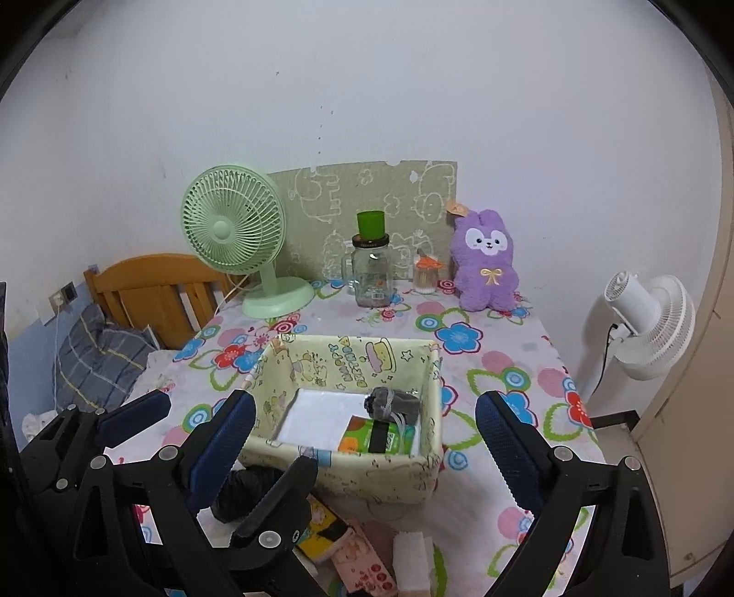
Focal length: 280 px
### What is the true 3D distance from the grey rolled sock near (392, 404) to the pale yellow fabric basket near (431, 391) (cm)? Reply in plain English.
It's about 5.8 cm.

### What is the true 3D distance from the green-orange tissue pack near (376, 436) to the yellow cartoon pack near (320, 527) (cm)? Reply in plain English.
It's about 11.4 cm.

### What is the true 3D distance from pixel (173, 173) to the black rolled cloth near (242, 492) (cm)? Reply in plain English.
It's about 82.0 cm.

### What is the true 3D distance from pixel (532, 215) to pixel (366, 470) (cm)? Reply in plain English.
It's about 63.6 cm.

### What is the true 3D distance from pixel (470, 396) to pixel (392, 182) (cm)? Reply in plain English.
It's about 46.6 cm.

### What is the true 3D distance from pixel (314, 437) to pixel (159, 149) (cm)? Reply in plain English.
It's about 87.4 cm.

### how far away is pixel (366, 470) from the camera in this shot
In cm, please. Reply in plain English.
Somewhere near 19.3 cm.

